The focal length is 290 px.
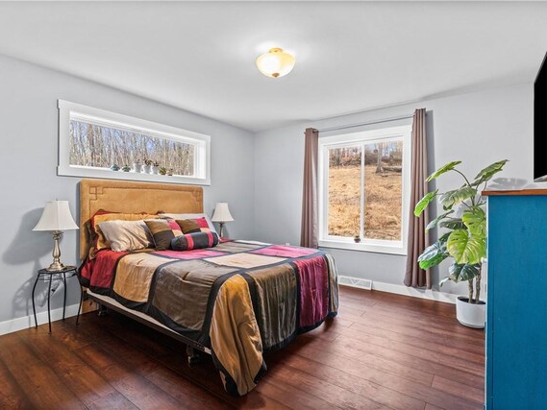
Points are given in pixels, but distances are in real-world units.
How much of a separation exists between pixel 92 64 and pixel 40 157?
1.01 m

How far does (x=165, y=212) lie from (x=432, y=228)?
318cm

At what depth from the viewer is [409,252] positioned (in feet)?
11.8

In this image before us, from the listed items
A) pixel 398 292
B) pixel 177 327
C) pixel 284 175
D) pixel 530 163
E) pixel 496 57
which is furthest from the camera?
pixel 284 175

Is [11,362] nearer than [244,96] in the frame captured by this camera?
Yes

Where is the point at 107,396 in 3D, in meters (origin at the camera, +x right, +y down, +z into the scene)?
(-0.99, 1.13, 1.67)

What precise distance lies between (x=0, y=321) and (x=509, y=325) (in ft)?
11.8

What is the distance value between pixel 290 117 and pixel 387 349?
10.7 feet

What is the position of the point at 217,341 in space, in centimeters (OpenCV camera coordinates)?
(-33, 81, 169)

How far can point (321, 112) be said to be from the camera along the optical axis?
4.11 meters

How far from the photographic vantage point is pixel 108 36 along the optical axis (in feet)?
7.17

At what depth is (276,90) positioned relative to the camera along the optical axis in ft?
10.8

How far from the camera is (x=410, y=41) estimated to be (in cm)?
229

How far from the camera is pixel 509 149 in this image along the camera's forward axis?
10.4 feet

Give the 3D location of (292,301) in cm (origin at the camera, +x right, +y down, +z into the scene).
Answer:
(15, 76, 226)

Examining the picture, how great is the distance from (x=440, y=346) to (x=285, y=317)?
4.37 ft

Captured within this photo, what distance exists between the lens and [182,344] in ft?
7.63

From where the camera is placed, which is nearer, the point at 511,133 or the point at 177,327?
the point at 177,327

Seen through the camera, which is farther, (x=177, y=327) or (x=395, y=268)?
(x=395, y=268)

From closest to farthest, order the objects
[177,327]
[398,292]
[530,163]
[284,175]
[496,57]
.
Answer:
[177,327], [496,57], [530,163], [398,292], [284,175]

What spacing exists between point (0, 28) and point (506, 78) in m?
4.47

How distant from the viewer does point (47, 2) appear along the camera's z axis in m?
1.80

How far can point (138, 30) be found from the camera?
2109mm
